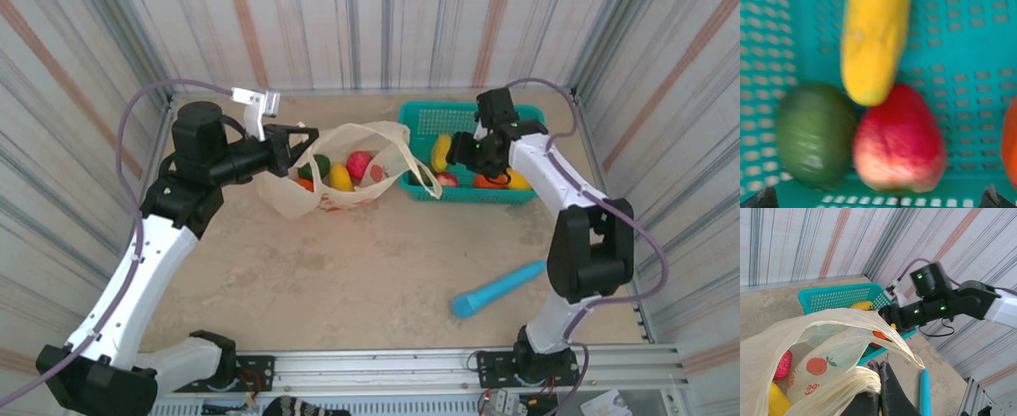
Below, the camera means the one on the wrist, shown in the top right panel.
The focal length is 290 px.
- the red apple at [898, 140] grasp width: 2.2 inches
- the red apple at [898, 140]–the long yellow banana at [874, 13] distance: 3.1 inches
